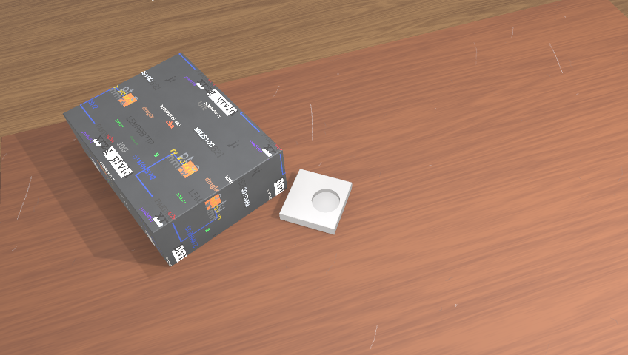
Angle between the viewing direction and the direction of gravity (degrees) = 36
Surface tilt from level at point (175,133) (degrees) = 0
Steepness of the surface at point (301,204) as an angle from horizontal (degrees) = 0
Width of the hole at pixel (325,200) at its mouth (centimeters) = 3.5
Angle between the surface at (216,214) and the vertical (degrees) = 0
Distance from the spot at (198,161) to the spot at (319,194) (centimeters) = 15.7
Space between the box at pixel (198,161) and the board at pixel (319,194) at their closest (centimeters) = 0.8
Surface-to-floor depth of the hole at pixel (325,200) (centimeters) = 0.7
